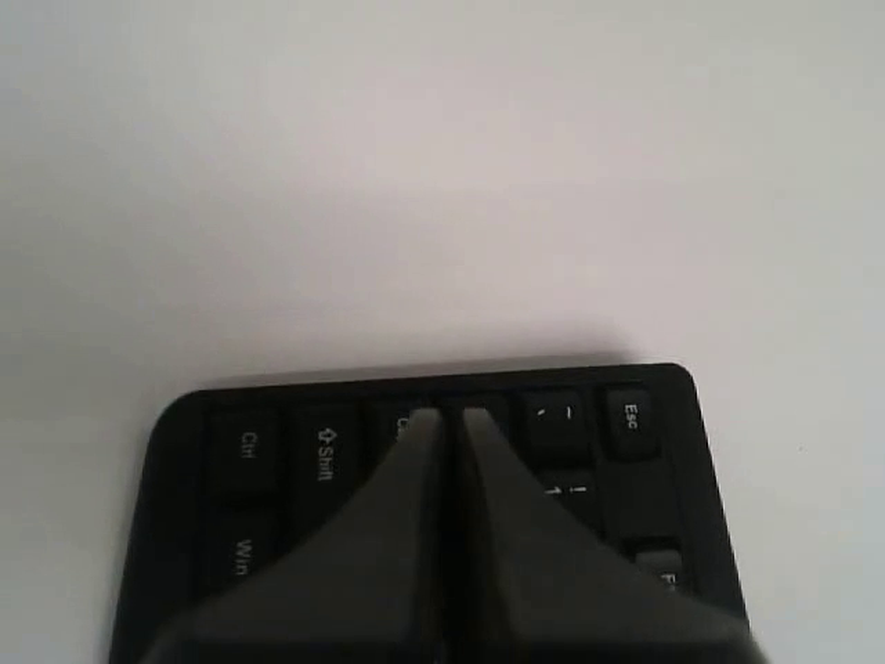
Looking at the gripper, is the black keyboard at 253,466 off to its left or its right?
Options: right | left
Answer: left
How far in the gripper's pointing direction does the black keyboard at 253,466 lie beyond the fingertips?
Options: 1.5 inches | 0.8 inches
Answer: 1.5 inches
